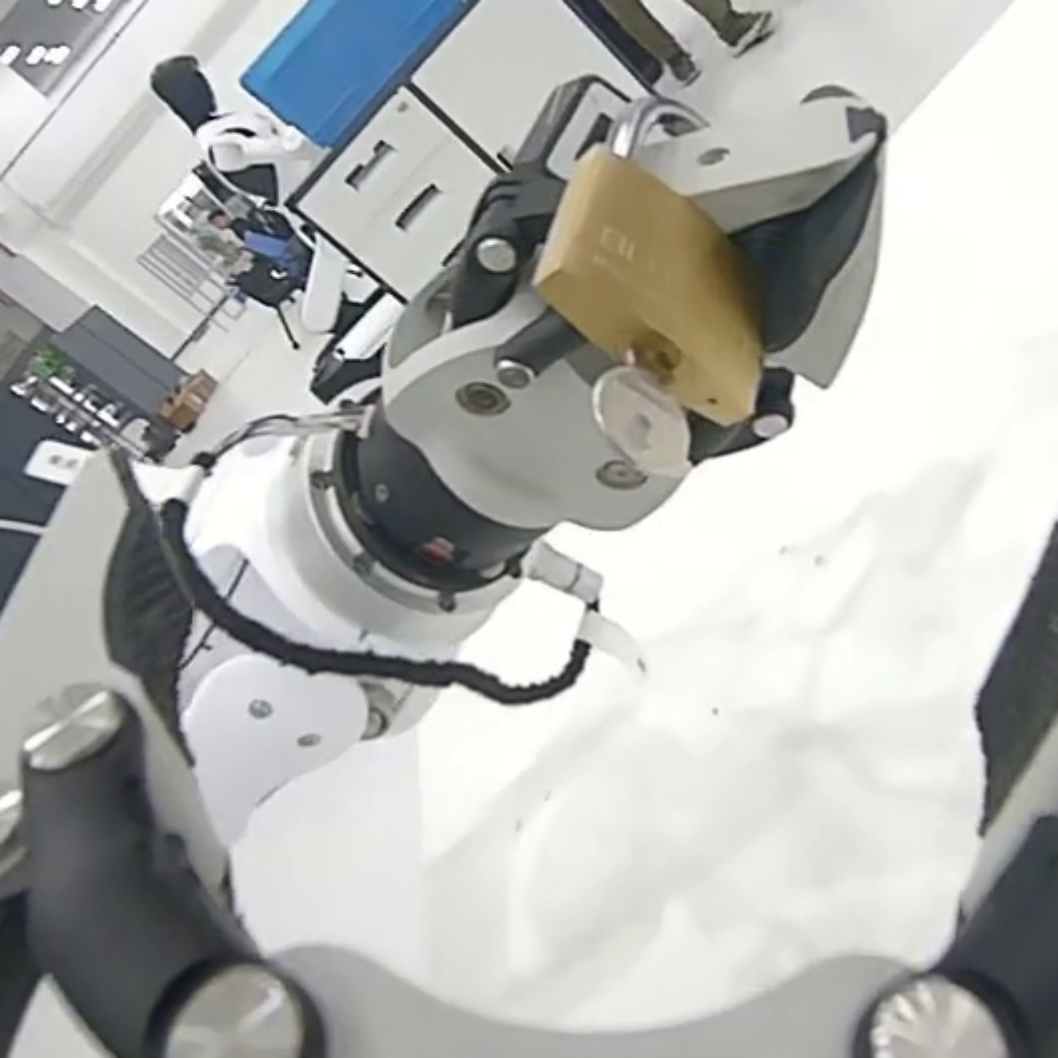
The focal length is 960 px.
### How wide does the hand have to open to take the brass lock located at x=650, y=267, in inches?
Roughly 1.3 in

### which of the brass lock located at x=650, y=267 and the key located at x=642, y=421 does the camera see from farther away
The key

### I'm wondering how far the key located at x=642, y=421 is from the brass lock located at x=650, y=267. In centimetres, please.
Roughly 4.4 cm

